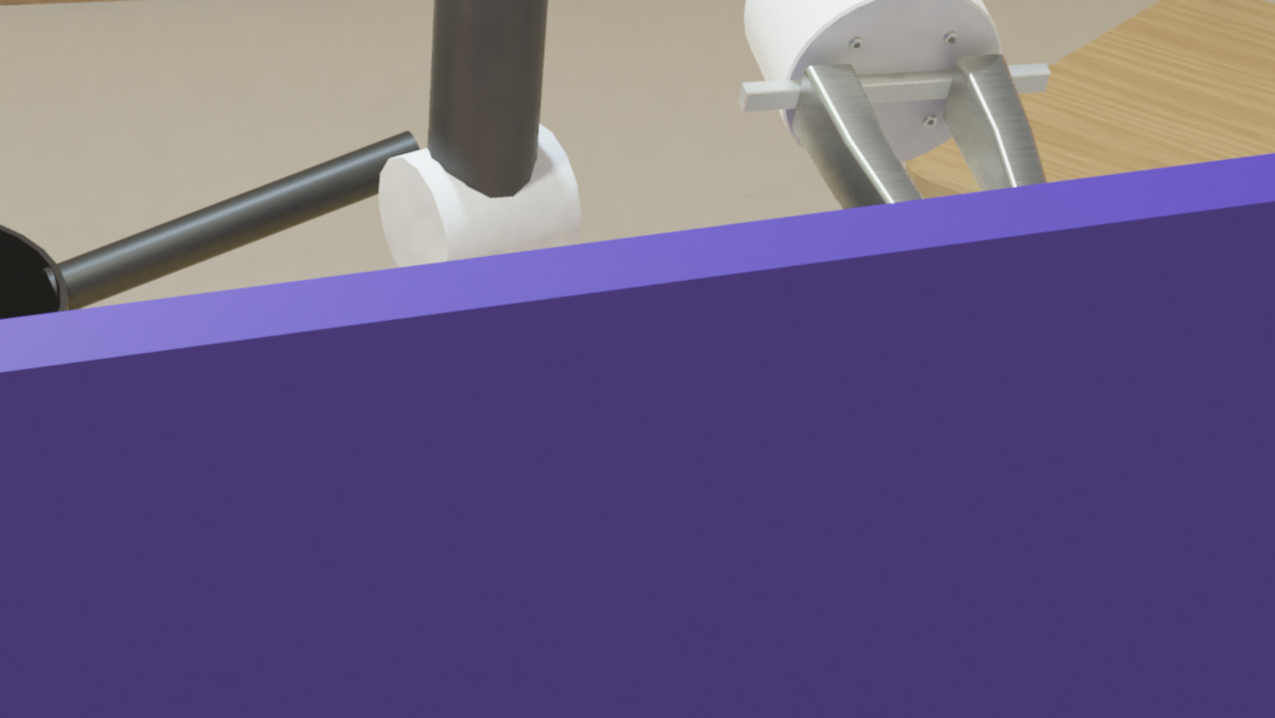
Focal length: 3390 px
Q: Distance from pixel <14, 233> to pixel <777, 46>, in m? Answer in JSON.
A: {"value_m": 0.5}
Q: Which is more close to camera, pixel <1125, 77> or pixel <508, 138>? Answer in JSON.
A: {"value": "pixel <508, 138>"}
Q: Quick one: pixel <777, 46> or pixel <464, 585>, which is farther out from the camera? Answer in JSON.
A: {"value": "pixel <777, 46>"}
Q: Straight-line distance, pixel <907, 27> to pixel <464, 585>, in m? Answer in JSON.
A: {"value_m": 0.5}
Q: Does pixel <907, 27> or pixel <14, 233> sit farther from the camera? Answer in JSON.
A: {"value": "pixel <14, 233>"}
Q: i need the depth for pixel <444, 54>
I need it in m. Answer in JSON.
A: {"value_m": 1.3}
